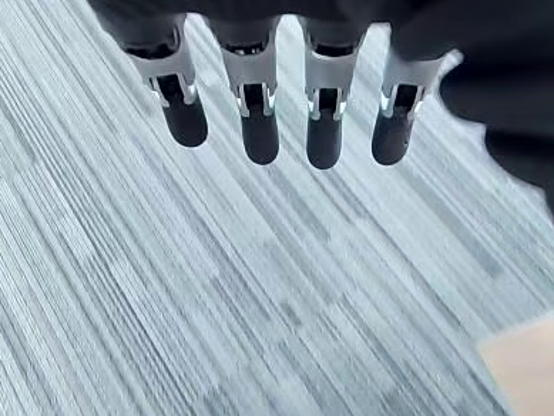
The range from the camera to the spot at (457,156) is 82.5 cm.
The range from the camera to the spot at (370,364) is 63.4 cm.
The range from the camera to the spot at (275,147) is 17.1 cm.
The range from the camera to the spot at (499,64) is 4.8 cm.
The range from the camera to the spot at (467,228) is 75.3 cm.
